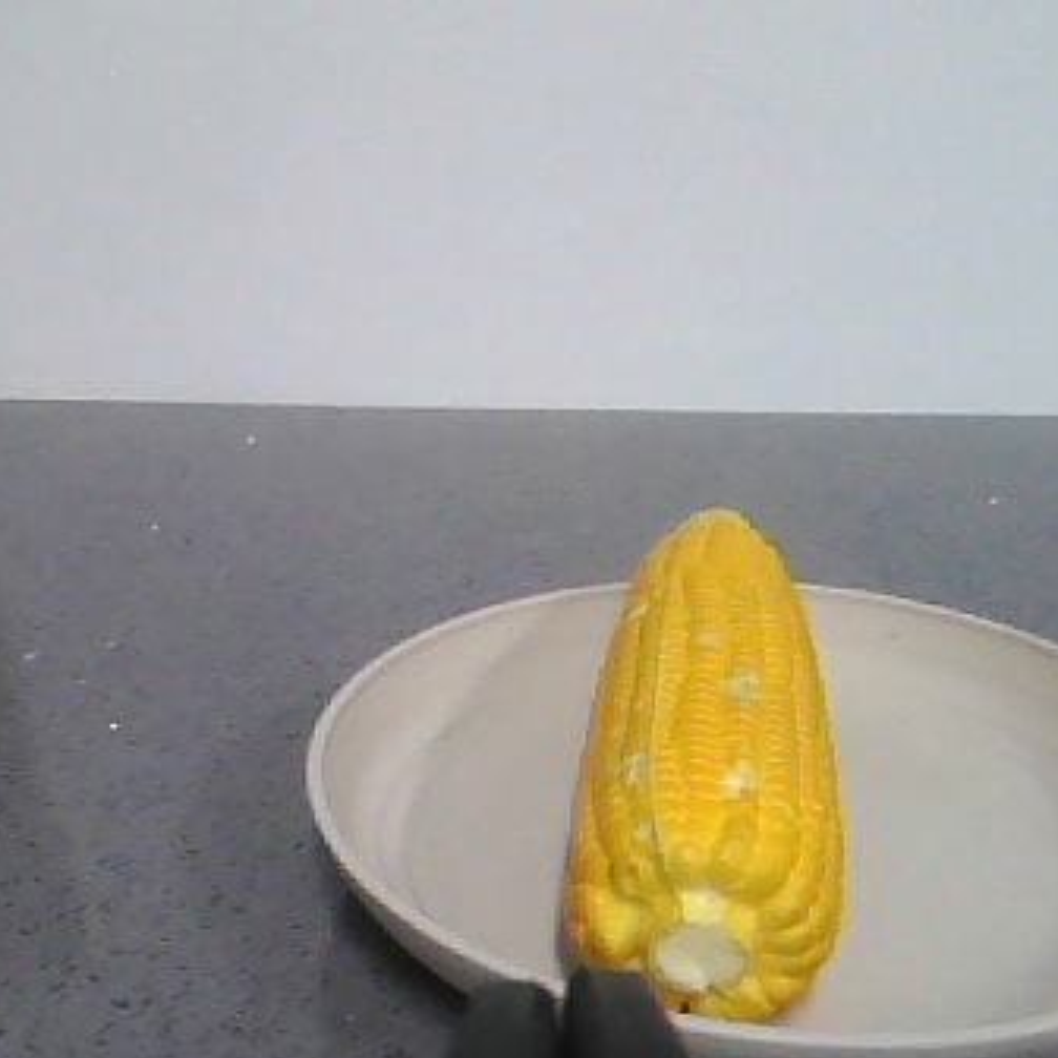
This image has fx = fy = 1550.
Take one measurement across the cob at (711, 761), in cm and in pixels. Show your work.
Real size ≈ 4.9 cm
Edge pixels: (586, 745), (836, 777)
Size in the image = √((836 - 586)² + (777 - 745)²) = 252 px
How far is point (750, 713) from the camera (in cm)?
29.7
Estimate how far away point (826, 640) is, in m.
0.409
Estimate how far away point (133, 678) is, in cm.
41.6
